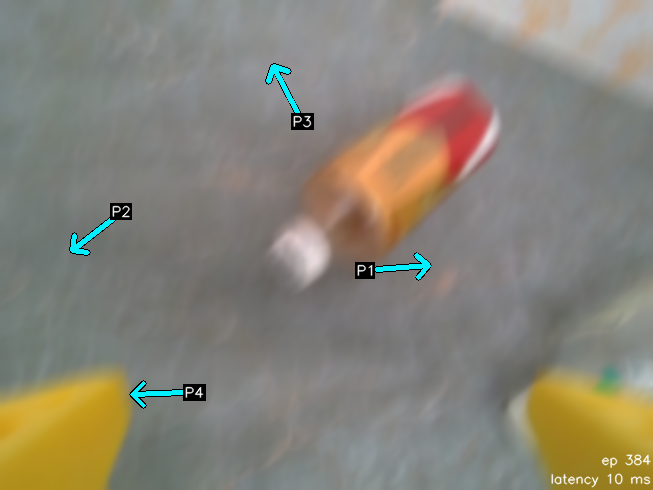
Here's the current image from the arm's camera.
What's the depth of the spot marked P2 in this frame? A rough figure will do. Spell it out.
twenty-two centimetres
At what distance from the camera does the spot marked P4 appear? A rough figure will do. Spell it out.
twenty centimetres
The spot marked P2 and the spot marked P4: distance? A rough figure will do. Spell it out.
eight centimetres
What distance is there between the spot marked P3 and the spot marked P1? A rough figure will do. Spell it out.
twenty centimetres
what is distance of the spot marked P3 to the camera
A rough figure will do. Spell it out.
thirty-two centimetres
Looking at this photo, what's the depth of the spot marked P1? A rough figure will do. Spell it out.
twenty-nine centimetres
